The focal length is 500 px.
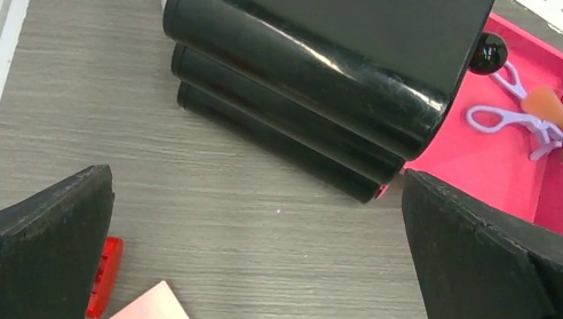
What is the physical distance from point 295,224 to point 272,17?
20.9 cm

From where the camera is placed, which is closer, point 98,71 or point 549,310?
point 549,310

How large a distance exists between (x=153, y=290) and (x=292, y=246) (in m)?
0.122

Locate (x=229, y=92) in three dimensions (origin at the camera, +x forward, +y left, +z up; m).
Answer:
(0.370, 0.040, 0.051)

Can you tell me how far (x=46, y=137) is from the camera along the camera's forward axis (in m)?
0.449

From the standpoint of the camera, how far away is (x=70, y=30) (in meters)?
0.487

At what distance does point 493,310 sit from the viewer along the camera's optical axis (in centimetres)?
9.5

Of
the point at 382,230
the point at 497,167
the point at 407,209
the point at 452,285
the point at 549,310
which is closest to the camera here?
the point at 549,310

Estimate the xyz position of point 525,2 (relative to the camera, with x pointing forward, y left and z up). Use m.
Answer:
(0.558, -0.278, 0.179)

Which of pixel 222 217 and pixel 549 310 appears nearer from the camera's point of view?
pixel 549 310

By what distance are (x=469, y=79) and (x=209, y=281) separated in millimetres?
286

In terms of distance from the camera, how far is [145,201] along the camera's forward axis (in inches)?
17.34

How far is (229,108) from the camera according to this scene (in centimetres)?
41.1

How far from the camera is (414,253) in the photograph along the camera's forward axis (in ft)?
0.459

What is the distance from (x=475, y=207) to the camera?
0.363ft

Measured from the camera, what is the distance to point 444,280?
0.119m

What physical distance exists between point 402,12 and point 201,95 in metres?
0.180

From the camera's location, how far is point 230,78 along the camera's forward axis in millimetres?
359

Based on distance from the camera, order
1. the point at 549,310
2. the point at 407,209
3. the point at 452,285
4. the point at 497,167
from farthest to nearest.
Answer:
the point at 497,167 > the point at 407,209 > the point at 452,285 > the point at 549,310

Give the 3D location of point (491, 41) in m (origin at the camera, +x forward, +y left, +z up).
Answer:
(0.341, -0.145, 0.082)

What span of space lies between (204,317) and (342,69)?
0.790 ft

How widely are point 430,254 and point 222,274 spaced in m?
0.322

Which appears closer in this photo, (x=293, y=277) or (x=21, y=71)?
(x=293, y=277)
